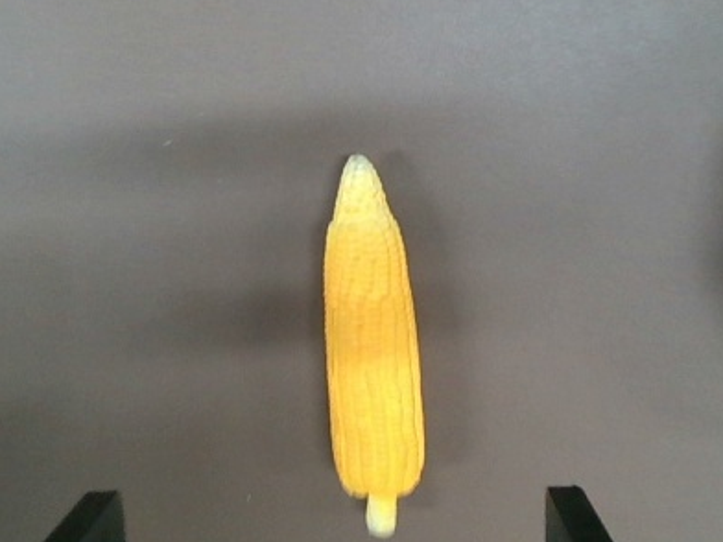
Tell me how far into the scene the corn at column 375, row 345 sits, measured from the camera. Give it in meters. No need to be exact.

0.35 meters

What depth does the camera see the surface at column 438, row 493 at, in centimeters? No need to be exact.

42 centimeters

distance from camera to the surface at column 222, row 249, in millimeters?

392 millimeters

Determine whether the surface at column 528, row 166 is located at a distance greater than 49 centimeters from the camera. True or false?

false

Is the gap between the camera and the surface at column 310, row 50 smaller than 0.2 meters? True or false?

false

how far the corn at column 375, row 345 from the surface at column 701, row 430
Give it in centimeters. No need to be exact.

20 centimeters

